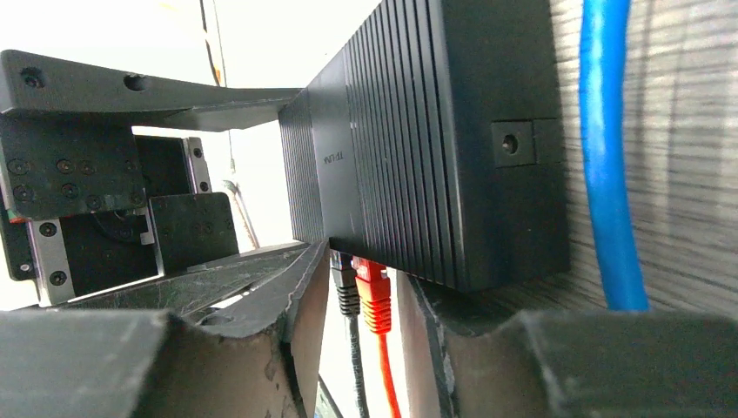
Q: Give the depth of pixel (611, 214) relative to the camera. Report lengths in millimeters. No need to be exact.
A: Measured from the camera, pixel (611, 214) is 66 mm away.
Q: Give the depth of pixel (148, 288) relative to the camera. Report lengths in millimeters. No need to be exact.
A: Measured from the camera, pixel (148, 288) is 155 mm away.
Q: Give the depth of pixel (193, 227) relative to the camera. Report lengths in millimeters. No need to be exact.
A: Measured from the camera, pixel (193, 227) is 199 mm away.
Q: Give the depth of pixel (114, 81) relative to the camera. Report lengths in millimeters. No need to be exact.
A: Measured from the camera, pixel (114, 81) is 153 mm away.
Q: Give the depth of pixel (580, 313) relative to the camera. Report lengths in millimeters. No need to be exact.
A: Measured from the camera, pixel (580, 313) is 34 mm away.
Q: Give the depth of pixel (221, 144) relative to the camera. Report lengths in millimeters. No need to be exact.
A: Measured from the camera, pixel (221, 144) is 700 mm away.
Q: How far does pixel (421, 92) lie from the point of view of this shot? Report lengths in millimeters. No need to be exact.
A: From the viewpoint of this photo, pixel (421, 92) is 79 mm away.
